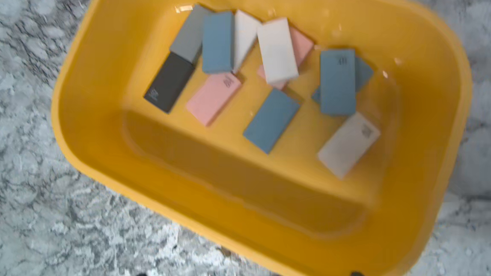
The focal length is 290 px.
If the image were mirrored left-to-right, which side would the blue eraser near (278, 110) be on relative to the white eraser near (355, 137), right or left?
Right.

A tally swapped the sizes of the two items. Which item, the blue eraser near (278, 110) or the shallow yellow plastic storage box near (315, 226), did it record as the large one?
The blue eraser.

Would recording the width of the shallow yellow plastic storage box near (315, 226) in place of the width of the white eraser near (355, 137) overestimate or underestimate the true width of the white eraser near (355, 137)?
Overestimate.

Which should a helper touch first if told to work through the objects from right to left in this photo, the blue eraser near (278, 110) or the white eraser near (355, 137)?
The white eraser.

